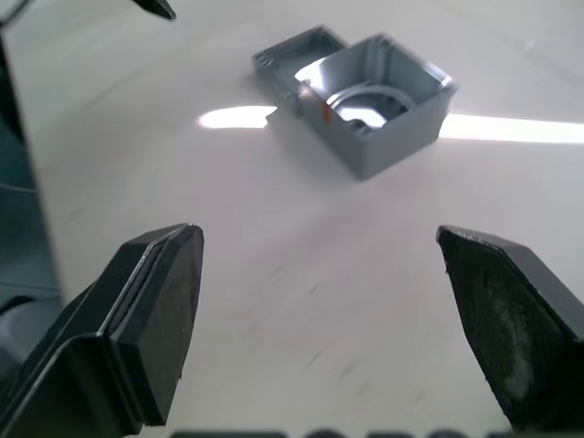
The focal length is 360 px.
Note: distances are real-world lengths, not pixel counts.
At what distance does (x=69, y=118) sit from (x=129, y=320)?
327 mm

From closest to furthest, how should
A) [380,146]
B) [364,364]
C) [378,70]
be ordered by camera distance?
[364,364], [380,146], [378,70]

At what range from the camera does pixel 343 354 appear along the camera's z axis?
0.183m

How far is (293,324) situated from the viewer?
19.8 centimetres

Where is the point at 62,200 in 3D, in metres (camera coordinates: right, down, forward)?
(-0.175, -0.013, 0.266)

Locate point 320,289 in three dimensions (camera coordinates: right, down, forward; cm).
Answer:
(1.5, 4.1, 20.4)

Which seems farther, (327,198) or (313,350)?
(327,198)

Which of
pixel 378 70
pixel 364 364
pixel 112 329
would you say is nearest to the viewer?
pixel 112 329

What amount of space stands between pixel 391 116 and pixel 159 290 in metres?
0.238

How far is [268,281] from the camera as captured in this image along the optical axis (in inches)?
8.37

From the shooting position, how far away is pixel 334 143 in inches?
9.98

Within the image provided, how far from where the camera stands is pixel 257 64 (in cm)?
31.5

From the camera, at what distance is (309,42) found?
0.314 metres

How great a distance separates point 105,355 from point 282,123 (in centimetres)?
24.1

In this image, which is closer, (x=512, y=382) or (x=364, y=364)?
(x=512, y=382)

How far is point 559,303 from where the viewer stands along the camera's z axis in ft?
0.203

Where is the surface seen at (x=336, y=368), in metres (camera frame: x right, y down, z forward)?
(0.021, 0.076, 0.181)

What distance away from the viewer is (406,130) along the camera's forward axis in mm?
228

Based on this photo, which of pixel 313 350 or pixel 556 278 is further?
pixel 313 350

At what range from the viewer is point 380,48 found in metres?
0.271

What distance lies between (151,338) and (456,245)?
3.00 inches

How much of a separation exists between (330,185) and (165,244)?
176 millimetres

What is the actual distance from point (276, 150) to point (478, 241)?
19.9 centimetres
